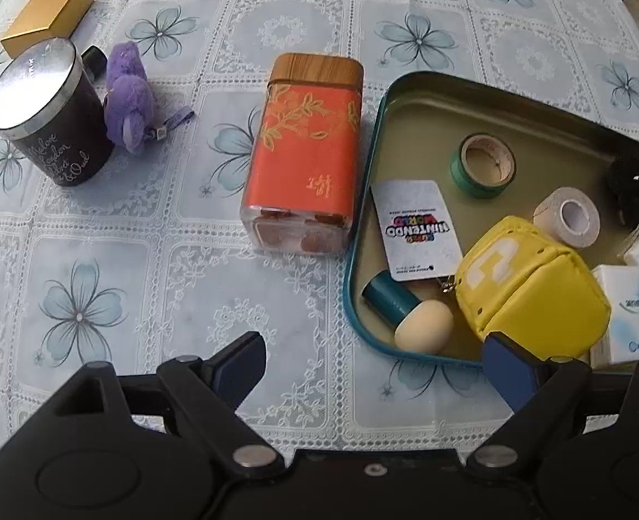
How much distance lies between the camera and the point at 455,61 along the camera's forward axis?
33.9cm

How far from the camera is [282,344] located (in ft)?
0.868

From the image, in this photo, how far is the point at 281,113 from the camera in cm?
24.0

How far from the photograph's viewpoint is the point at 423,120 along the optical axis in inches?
12.21

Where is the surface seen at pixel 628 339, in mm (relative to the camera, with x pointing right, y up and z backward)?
(218, -61, -231)

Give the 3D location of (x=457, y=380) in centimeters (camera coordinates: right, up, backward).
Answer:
(9.0, -8.1, -25.7)

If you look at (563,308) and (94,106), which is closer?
(563,308)

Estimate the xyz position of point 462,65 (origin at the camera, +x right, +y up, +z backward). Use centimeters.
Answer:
(12.9, 18.1, -33.7)

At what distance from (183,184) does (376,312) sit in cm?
17.0

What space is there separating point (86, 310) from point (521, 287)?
0.937 feet

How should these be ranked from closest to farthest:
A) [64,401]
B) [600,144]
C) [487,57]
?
[64,401] < [600,144] < [487,57]

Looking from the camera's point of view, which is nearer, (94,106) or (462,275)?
(462,275)

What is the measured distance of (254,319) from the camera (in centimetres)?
26.9

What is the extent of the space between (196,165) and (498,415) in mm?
284

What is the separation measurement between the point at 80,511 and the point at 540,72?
0.451 m

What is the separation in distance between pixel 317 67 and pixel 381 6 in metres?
0.178

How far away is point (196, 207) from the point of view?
291 millimetres

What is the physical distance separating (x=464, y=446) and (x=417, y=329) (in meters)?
0.094

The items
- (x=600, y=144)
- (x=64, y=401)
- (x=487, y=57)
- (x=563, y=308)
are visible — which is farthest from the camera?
(x=487, y=57)

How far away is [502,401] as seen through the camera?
0.826 ft

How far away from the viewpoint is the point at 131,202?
29.2 centimetres

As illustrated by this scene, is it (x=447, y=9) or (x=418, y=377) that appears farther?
(x=447, y=9)

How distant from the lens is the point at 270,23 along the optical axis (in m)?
0.349
